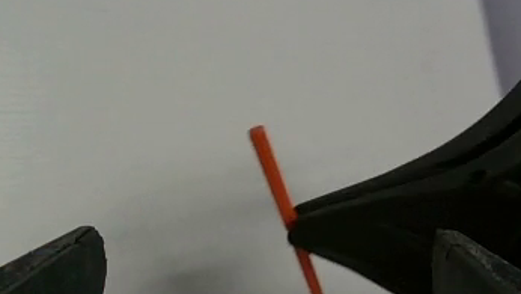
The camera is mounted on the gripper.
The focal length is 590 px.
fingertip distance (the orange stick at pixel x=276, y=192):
10 centimeters
